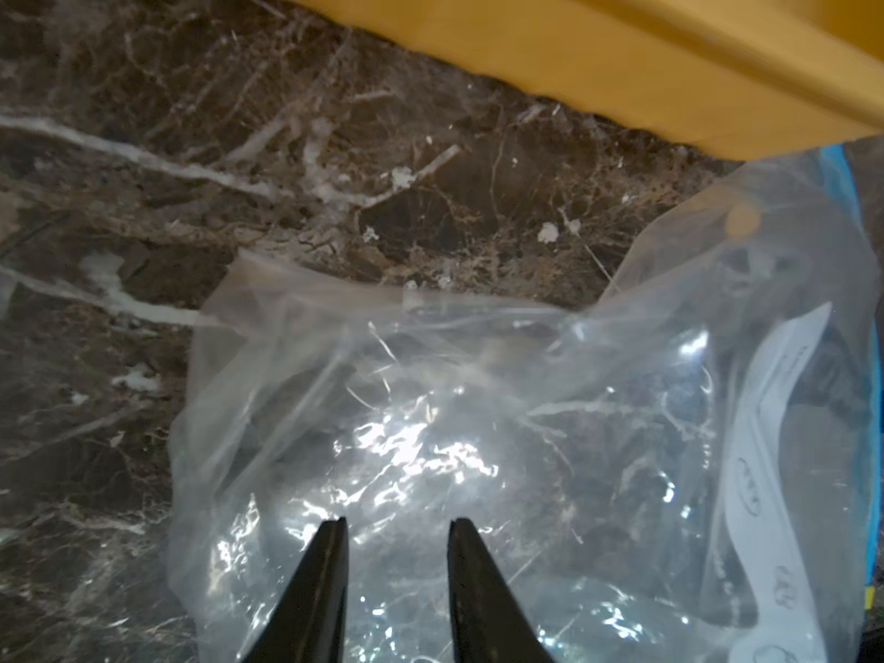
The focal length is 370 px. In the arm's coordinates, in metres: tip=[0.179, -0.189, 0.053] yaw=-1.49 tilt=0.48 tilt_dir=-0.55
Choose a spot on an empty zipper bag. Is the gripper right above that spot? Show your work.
Empty zipper bag: pixel (501, 431)
Going straight down, the gripper lands at: (358, 464)
Offset right in the picture ≈ 0.060 m
Offset up in the picture ≈ 0.006 m
Picture right, in the arm's axes = (cos(yaw), sin(yaw)) = (cos(-1.49), sin(-1.49)) = (0.081, -0.997)
Picture up, in the arm's axes = (-sin(yaw), cos(yaw)) = (0.997, 0.081)
Move = offset right × picture right + offset up × picture up = 0.060 × (0.081, -0.997) + 0.006 × (0.997, 0.081) = (0.011, -0.059) m
New position = tip + move = (0.179, -0.189) + (0.011, -0.059) = (0.190, -0.248) m
Length of the move = √(0.011² + (-0.059)²) = 0.060 m
Lined up (within 0.02 m)? 0.060 ≥ 0.02, so no
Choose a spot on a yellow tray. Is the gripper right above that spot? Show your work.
Yellow tray: pixel (672, 68)
Going straight down, the gripper lands at: (358, 464)
Offset right in the picture ≈ 0.073 m
Offset up in the picture ≈ 0.114 m
Picture right, in the arm's axes = (cos(yaw), sin(yaw)) = (cos(-1.49), sin(-1.49)) = (0.081, -0.997)
Picture up, in the arm's axes = (-sin(yaw), cos(yaw)) = (0.997, 0.081)
Move = offset right × picture right + offset up × picture up = 0.073 × (0.081, -0.997) + 0.114 × (0.997, 0.081) = (0.120, -0.064) m
New position = tip + move = (0.179, -0.189) + (0.120, -0.064) = (0.299, -0.253) m
Length of the move = √(0.120² + (-0.064)²) = 0.136 m
Lined up (within 0.02 m)? 0.136 ≥ 0.02, so no
